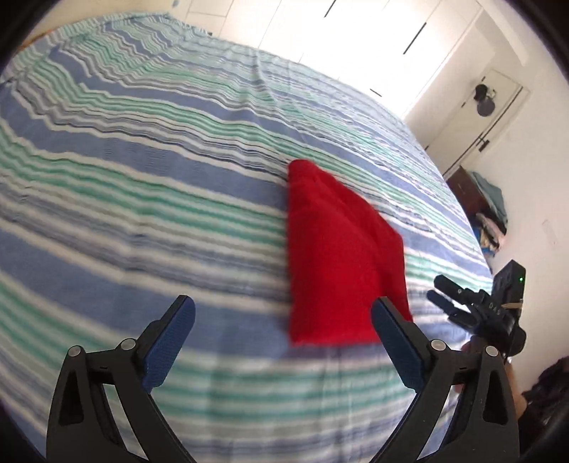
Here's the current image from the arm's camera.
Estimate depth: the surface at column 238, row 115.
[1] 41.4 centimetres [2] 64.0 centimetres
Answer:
1
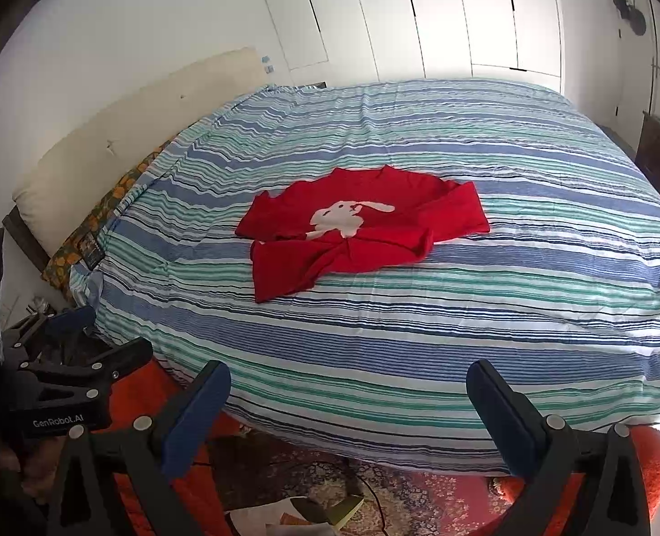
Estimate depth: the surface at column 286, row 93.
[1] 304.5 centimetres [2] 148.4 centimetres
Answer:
2
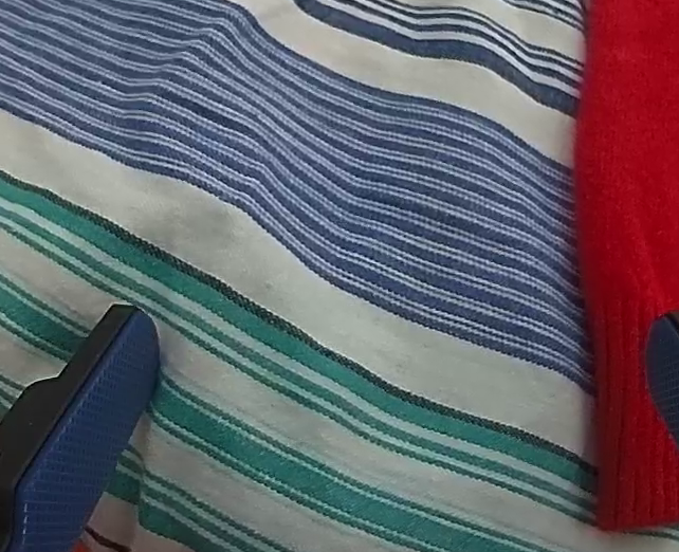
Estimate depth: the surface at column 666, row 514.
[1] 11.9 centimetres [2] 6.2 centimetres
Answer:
1
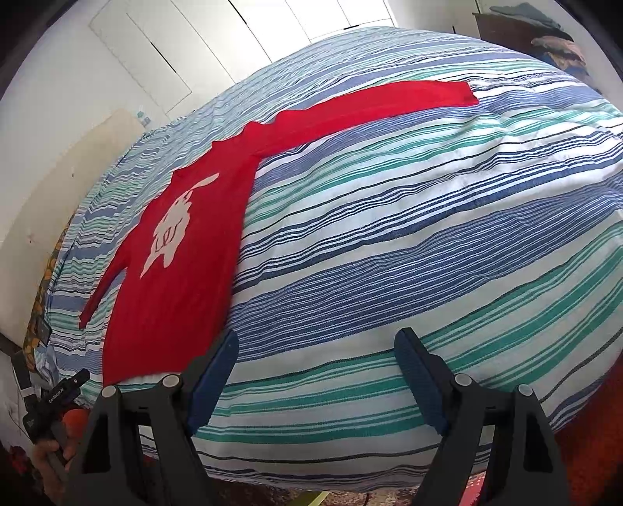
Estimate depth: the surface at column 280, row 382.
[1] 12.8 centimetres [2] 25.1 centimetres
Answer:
1
